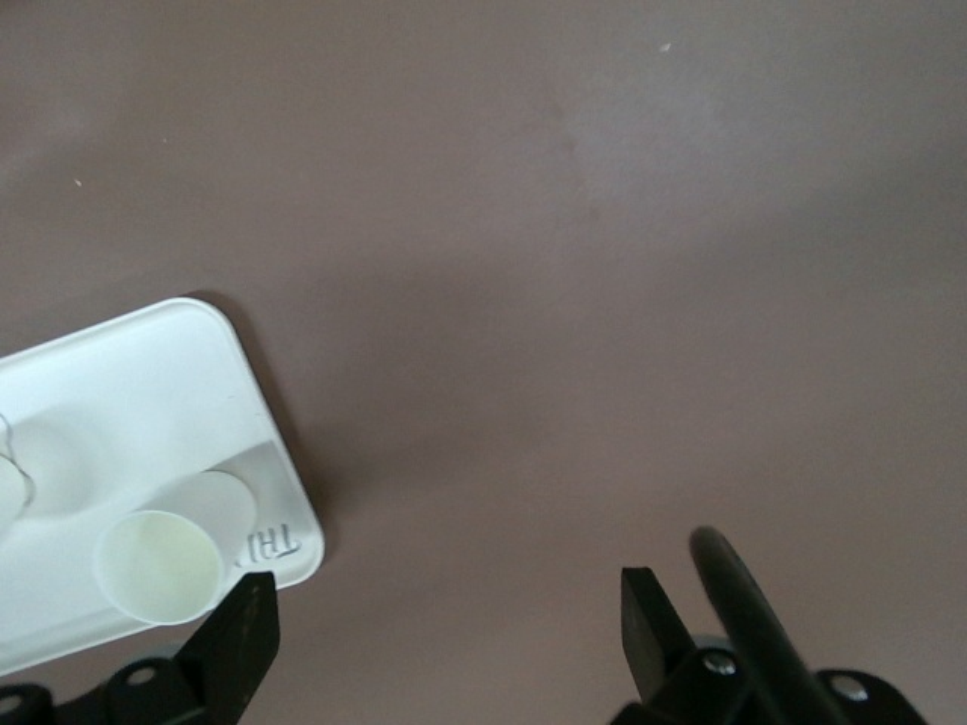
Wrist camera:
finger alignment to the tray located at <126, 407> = Left: 23.9cm / up: 0.2cm
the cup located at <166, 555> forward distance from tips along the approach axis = 21.4cm
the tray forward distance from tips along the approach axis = 24.6cm
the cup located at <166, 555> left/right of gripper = Left
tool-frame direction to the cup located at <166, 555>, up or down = Down
